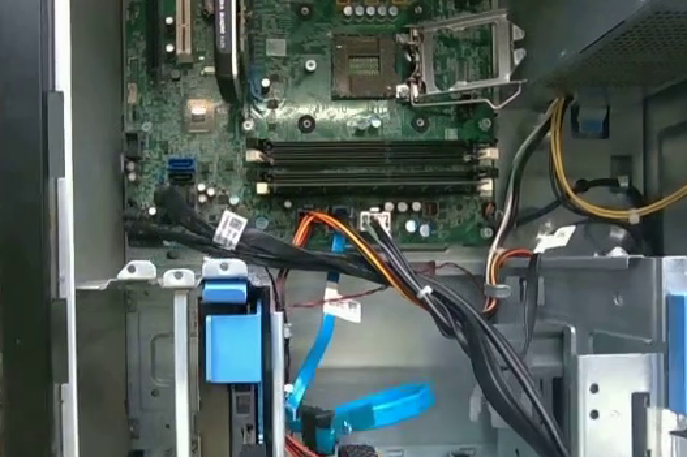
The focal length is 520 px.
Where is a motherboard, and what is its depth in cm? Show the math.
Location: (283, 76)
Edge pixels: (125, 100), (481, 100)
Span in the image = 481 - 125 = 356 px
True span: about 22.8 cm
Depth = focal length * true span / span in the image = 520 * 22.8 / 356 = 33.3 cm
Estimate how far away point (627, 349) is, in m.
0.215
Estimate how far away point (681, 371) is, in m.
0.191
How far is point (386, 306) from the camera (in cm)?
36.1
